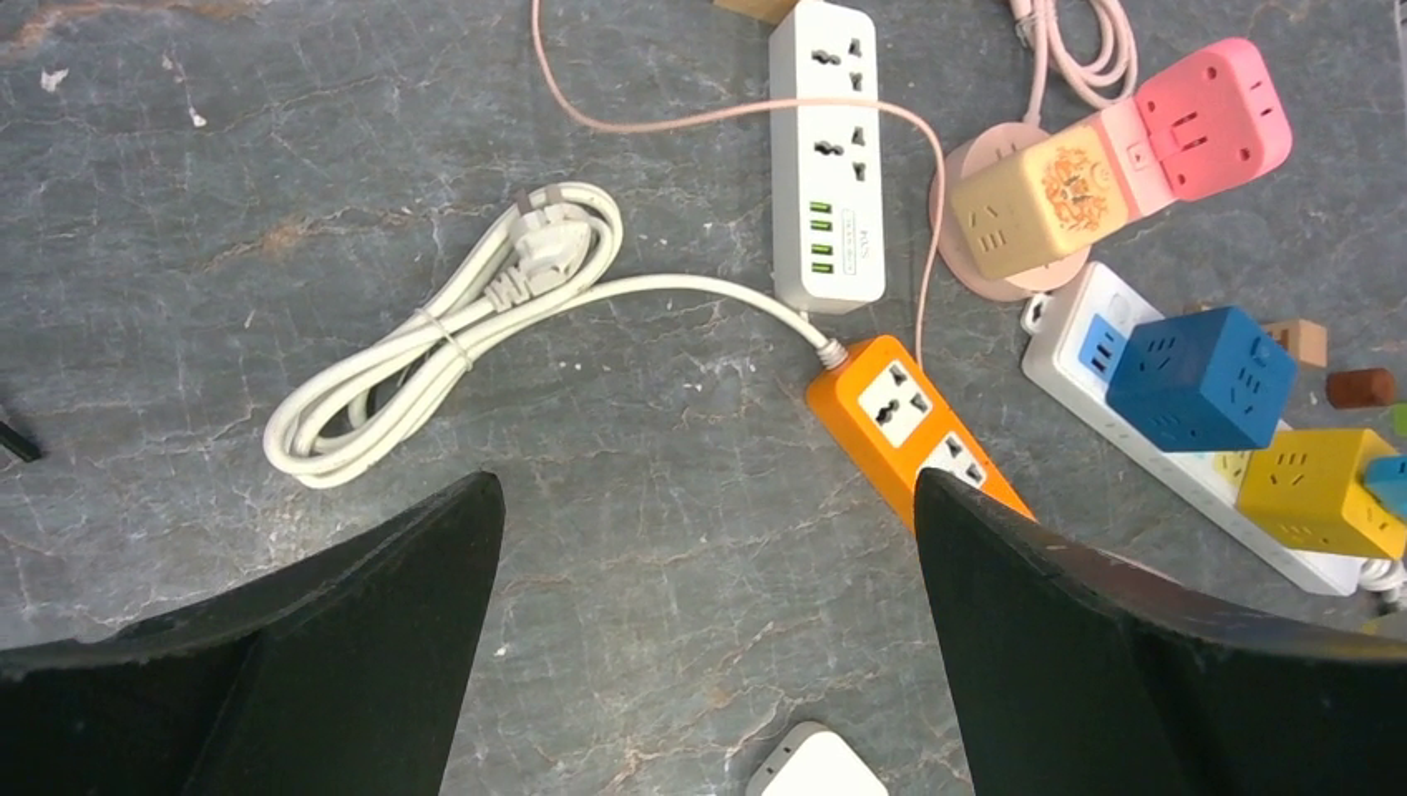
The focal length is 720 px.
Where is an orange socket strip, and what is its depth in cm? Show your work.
Position in the image: (886, 415)
Opposite edges: (873, 485), (958, 419)
Apparent size = √((958 − 873)² + (485 − 419)²) = 108 px
Actual size ≈ 5.6 cm
Depth = focal length × actual size ÷ apparent size = 720 × 5.6 ÷ 108 = 37.3 cm
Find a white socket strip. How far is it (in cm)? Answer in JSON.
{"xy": [1198, 476], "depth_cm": 44.2}
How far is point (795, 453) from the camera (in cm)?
37.6
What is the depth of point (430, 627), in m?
0.111
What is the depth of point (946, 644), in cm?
13.0
